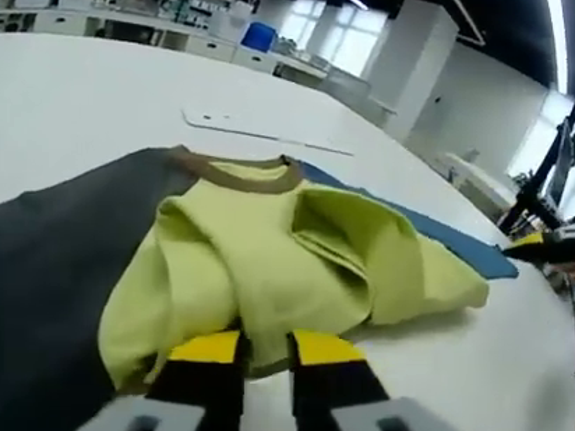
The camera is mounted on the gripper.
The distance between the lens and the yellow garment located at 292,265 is 13.7 cm.
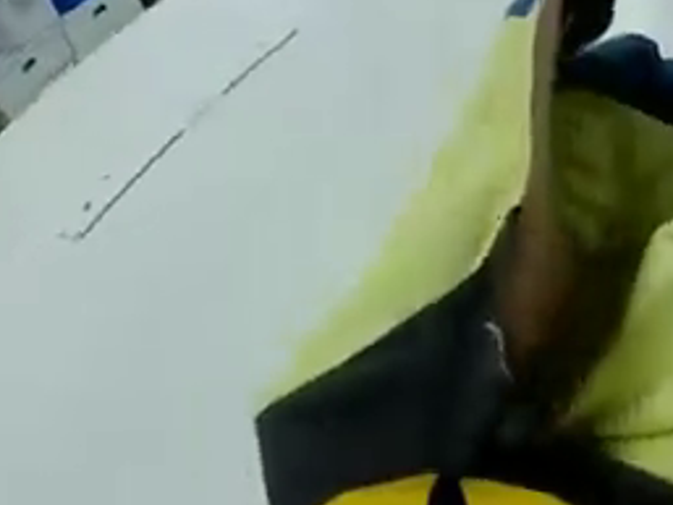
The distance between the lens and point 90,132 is 57.0 cm.
